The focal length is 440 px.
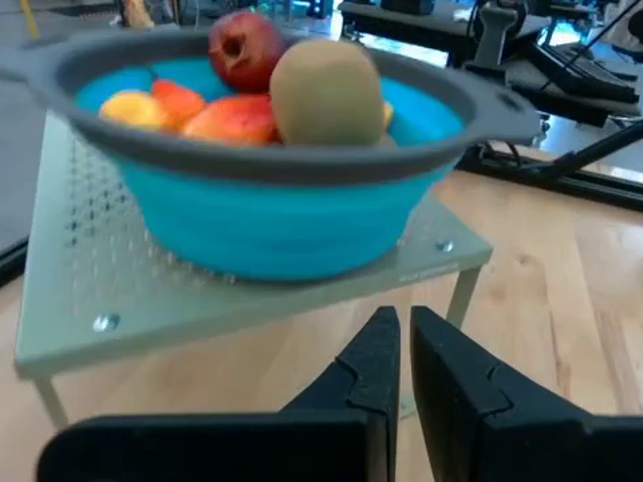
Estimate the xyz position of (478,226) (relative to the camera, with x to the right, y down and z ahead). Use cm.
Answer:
(20.7, -1.8, 55.3)

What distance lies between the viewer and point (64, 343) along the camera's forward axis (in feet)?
0.563

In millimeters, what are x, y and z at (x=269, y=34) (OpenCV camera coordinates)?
(-29, -116, 247)

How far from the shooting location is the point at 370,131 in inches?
7.10

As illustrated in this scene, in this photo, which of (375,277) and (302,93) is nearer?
(302,93)

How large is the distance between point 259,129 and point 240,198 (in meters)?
0.066

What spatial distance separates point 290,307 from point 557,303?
0.355 meters

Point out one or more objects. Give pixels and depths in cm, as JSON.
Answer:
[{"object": "dark red ball", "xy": [244, 43], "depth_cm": 24.0}]

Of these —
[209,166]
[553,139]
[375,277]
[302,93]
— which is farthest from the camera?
[553,139]

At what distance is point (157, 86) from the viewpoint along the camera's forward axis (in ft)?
0.776

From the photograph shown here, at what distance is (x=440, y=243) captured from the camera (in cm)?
24.3

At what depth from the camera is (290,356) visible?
1.188ft

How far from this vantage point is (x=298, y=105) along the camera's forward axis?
0.177 m

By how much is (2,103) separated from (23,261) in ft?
10.842

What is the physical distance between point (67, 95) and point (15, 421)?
24.1 centimetres

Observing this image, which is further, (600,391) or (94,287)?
(600,391)

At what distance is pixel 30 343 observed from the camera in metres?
0.171

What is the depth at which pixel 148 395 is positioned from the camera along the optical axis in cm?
32.5
